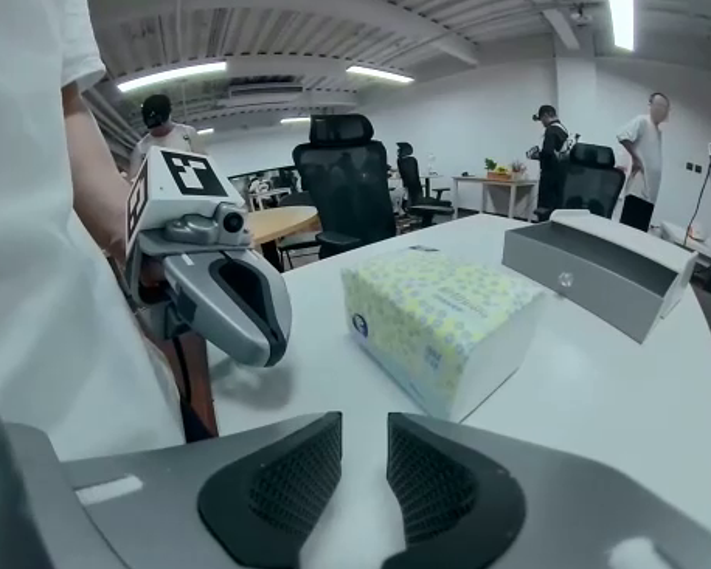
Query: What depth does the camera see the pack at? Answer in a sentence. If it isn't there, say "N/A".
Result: Seen from the camera, the pack lies at a depth of 0.122 m.
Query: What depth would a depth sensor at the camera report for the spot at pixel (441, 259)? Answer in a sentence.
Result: The distance from the camera to the spot at pixel (441, 259) comes out to 0.173 m.
